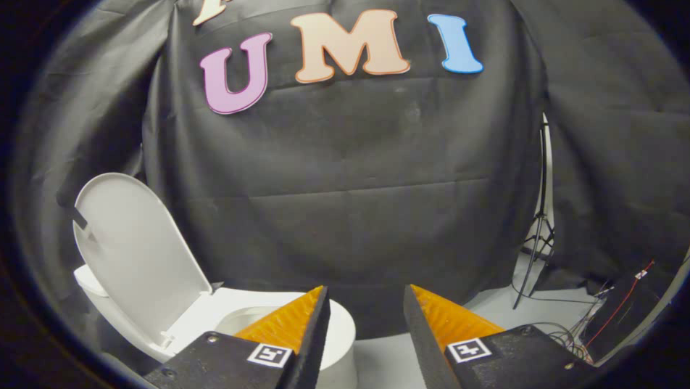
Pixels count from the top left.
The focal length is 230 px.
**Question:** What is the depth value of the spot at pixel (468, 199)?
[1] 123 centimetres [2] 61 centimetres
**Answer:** [2] 61 centimetres

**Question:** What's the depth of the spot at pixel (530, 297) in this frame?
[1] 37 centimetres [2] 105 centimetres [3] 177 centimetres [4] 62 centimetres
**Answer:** [4] 62 centimetres

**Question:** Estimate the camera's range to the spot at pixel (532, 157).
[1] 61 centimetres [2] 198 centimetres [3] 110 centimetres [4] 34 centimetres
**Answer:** [1] 61 centimetres

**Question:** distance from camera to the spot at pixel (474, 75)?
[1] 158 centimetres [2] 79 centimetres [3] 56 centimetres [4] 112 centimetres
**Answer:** [3] 56 centimetres

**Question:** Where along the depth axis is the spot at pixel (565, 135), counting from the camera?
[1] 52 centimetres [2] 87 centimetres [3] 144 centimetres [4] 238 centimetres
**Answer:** [1] 52 centimetres

